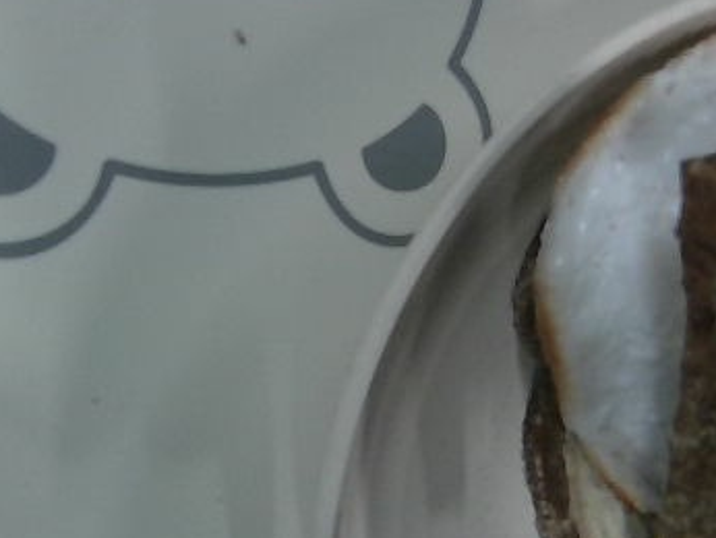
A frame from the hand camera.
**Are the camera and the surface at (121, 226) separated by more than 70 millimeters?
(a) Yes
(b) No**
a

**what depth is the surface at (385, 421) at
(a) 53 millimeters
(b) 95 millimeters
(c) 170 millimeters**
c

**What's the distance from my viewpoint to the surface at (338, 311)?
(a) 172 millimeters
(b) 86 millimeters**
a

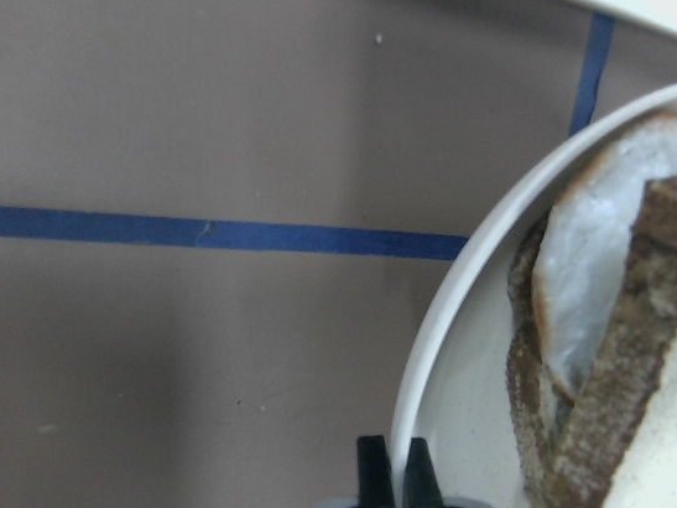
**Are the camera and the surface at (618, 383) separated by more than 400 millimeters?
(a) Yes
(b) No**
b

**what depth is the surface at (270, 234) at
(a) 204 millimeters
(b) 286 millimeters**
a

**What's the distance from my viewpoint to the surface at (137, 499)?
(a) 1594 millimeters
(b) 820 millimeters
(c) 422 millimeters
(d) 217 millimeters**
d

